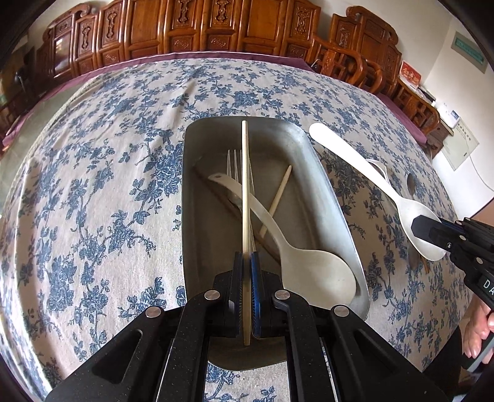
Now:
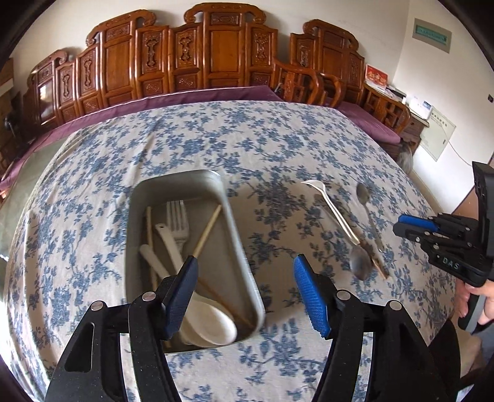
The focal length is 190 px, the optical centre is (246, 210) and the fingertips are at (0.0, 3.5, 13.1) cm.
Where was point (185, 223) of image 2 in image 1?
[252, 179]
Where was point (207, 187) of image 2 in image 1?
[278, 141]
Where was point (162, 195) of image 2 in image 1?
[220, 143]
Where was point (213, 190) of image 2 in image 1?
[285, 146]
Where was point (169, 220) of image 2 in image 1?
[231, 172]
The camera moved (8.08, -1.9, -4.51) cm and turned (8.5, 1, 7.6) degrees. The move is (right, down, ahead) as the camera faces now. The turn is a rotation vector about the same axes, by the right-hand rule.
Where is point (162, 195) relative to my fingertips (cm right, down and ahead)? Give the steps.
Match in image 1: (220, 143)
Lens distortion: too large to triangulate
Depth by eye ≈ 25.4 cm
Right of the camera ≈ -12.1 cm
Down from the camera ≈ -2.1 cm
From the fingertips = (right, down, depth) - fingertips = (-12.1, -2.1, 25.4) - (0.0, 3.5, 13.1) = (-12.1, -5.6, 12.3) cm
Between the fingers? no
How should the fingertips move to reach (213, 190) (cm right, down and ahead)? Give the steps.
Match in image 1: (285, 146)
Lens distortion: small
With the camera's turn undone = (285, 146) rotated by (-8.5, -1, -7.6) degrees = (274, 172)
Shift in x = 274 - 213 = 61 px
Pixels from centre = 274 - 246 = 28 px
Depth = (focal length · move right - pixels from centre · move ahead) / shift = (190 · 8.08 - 28 · (-4.51)) / 61 = (1535.2 - (-126.28)) / 61 = 1661.48 / 61 = 27.2 cm
Right of the camera = (x - centre x) · depth / focal length = (213 - 246) · 27.2 / 190 = -4.7 cm
Down from the camera = (y - centre y) · depth / focal length = (190 - 210) · 27.2 / 190 = -2.9 cm
From the fingertips = (right, down, depth) - fingertips = (-4.7, -2.9, 27.2) - (0.0, 3.5, 13.1) = (-4.7, -6.4, 14.1) cm
Between the fingers? no
